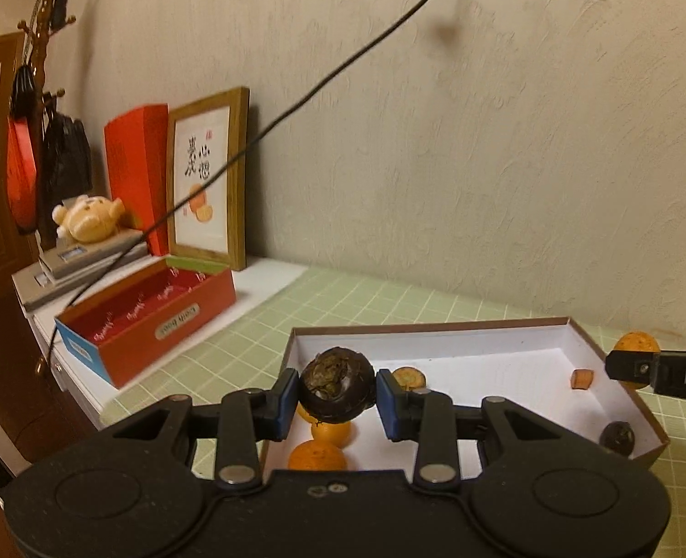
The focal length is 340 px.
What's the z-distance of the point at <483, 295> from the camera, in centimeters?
49.4 centimeters
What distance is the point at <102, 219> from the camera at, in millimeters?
651 millimeters
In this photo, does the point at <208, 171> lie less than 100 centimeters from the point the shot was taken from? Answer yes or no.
yes
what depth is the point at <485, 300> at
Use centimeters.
46.7 centimeters
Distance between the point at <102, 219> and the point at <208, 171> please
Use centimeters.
32.0 centimeters
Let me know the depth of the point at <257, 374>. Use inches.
13.5 inches
